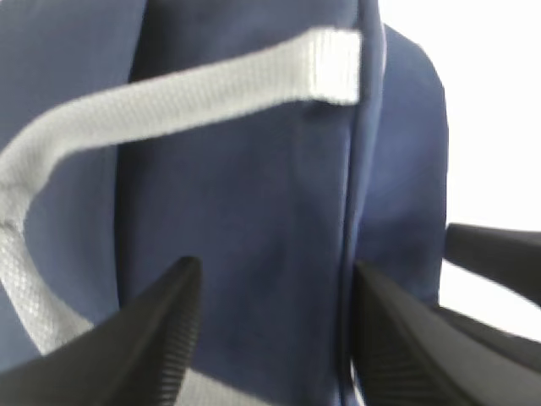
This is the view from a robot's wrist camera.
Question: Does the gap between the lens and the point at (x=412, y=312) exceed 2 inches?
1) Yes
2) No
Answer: 1

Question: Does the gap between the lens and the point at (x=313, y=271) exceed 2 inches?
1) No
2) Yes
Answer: 2

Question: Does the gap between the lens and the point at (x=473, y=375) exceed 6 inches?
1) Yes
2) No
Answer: 2

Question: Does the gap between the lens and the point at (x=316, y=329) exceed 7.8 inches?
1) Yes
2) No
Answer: 2

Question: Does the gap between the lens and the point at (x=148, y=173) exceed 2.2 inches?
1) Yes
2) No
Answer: 1

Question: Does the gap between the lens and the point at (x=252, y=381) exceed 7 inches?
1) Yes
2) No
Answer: 2

